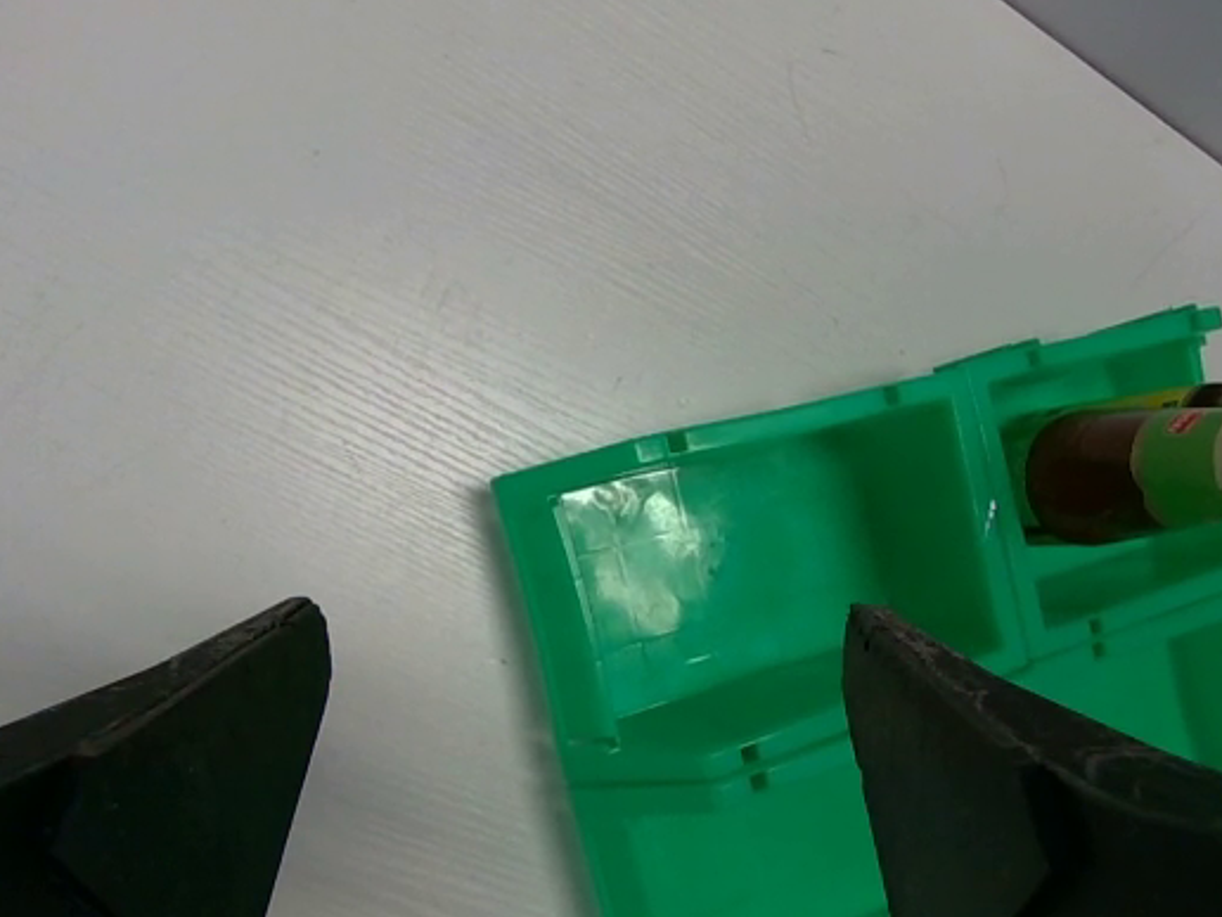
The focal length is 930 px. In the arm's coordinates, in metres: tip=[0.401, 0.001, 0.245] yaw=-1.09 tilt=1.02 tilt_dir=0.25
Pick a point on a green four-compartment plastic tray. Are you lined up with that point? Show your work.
Green four-compartment plastic tray: pixel (692, 562)
Spot straight below the gripper: (404, 615)
Gap right in the image ≈ 0.120 m
Gap up in the image ≈ 0.022 m
Image right, in the arm's axes = (cos(yaw), sin(yaw)) = (cos(-1.09), sin(-1.09)) = (0.462, -0.887)
Image up, in the arm's axes = (-sin(yaw), cos(yaw)) = (0.887, 0.462)
Move = gap right · image right + gap up · image up = 0.120 · (0.462, -0.887) + 0.022 · (0.887, 0.462) = (0.075, -0.096) m
New position = tip + move = (0.401, 0.001) + (0.075, -0.096) = (0.476, -0.095) m
Distance to move = √(0.075² + (-0.096)²) = 0.122 m
Lined up (within 0.02 m)? 0.122 ≥ 0.02, so no
